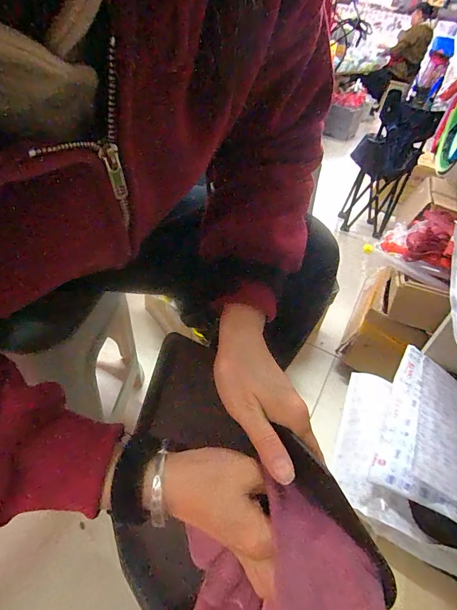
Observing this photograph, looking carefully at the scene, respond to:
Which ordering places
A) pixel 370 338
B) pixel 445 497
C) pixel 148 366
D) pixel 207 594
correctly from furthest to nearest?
pixel 148 366, pixel 370 338, pixel 445 497, pixel 207 594

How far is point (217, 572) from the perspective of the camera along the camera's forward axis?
33.5 cm

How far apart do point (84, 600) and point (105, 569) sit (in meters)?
0.041

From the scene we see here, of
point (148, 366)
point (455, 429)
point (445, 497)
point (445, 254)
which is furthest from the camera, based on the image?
point (148, 366)

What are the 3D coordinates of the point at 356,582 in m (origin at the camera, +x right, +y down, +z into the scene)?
(0.084, 0.183, 0.228)

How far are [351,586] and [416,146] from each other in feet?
4.903

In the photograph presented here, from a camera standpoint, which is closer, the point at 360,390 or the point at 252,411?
the point at 252,411

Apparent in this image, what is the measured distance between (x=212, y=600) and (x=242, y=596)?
0.039 metres

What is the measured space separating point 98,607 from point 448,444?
1.874 feet

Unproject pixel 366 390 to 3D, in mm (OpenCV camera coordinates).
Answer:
(290, 179, 726)

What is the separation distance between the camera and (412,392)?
0.607 meters

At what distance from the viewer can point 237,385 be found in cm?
27.1

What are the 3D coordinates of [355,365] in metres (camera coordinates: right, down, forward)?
(0.302, 0.144, 0.824)

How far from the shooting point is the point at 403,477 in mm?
521

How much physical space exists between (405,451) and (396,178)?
1.228 meters

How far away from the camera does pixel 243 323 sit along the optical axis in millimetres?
293

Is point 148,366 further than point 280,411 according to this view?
Yes

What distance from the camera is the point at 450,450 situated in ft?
1.754

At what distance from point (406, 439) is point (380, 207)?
1253 mm

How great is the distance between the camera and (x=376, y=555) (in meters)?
0.235

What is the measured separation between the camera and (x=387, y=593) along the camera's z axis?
0.229 m

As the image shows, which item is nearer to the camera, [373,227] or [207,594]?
[207,594]

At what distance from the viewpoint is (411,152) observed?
52.78 inches
